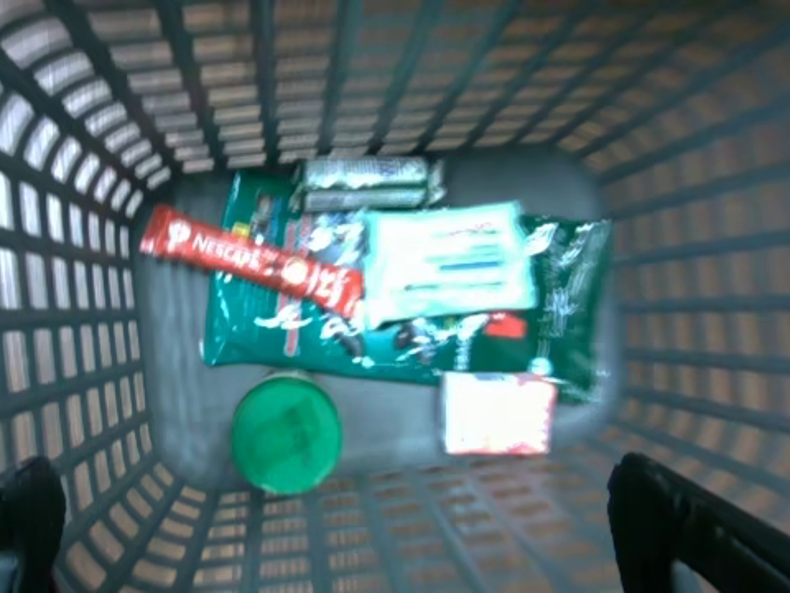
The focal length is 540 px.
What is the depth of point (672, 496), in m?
0.078
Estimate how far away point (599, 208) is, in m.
0.407
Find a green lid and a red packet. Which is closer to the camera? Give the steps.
Green lid: at (288, 422), depth ≈ 31.1 cm
Red packet: at (185, 239), depth ≈ 36.8 cm
Comparison: 31.1 < 36.8
Closer to the camera: green lid
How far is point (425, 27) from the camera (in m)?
0.240
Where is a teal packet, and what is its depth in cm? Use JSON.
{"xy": [274, 330], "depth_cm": 37.8}
